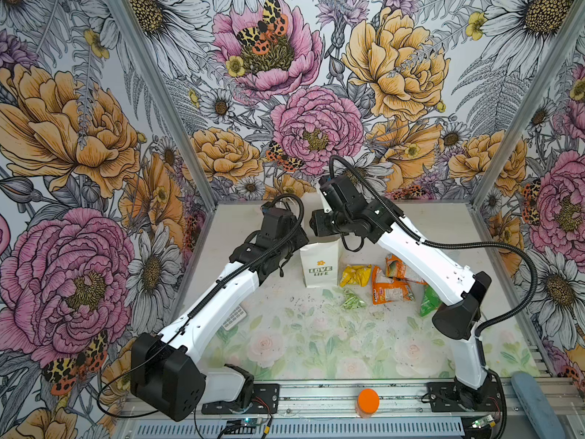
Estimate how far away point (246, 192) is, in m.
1.248
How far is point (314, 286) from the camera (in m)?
0.969
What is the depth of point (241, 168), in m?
1.145
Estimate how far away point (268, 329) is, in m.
0.881
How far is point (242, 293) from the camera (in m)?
0.521
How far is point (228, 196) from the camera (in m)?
1.259
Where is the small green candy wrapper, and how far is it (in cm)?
(351, 302), 89.6 cm
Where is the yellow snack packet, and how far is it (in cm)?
(360, 275), 90.7 cm
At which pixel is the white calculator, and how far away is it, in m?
(239, 313), 0.896 m
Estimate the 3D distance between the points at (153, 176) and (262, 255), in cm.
59.1
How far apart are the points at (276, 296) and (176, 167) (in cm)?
58.9
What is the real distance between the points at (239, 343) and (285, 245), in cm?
41.1
